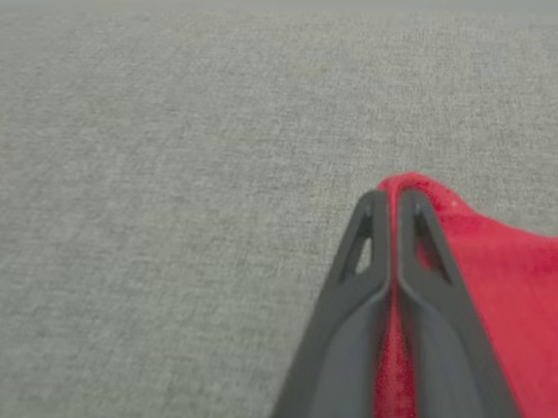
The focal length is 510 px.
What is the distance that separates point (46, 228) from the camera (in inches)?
6.30

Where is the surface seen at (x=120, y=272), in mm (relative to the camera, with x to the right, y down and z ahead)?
(-39, 16, 144)

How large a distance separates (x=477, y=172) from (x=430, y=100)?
0.132 feet

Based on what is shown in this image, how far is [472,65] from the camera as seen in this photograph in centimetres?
18.5

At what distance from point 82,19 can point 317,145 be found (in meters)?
0.153

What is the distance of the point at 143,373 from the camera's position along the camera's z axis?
0.123 m

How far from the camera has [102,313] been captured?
137mm

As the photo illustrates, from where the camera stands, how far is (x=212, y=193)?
15.8cm

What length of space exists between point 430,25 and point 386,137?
81 mm

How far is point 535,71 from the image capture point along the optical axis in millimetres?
175

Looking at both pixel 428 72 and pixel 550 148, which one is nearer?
pixel 550 148

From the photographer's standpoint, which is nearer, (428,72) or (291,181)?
(291,181)

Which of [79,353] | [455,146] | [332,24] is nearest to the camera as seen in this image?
[79,353]

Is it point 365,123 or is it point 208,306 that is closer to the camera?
point 208,306

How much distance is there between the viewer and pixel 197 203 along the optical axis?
15.6 centimetres

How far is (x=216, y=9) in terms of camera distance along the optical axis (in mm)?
245

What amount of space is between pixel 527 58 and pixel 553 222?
89 mm

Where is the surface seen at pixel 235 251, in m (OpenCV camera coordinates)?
(-0.011, 0.011, 0.141)

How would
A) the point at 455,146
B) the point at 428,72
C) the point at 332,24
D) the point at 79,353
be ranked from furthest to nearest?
the point at 332,24, the point at 428,72, the point at 455,146, the point at 79,353

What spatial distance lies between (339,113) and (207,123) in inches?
1.77

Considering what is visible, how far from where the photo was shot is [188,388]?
119 mm

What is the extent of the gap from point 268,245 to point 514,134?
8.4cm

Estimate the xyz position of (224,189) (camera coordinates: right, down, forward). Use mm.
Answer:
(-15, -6, 157)
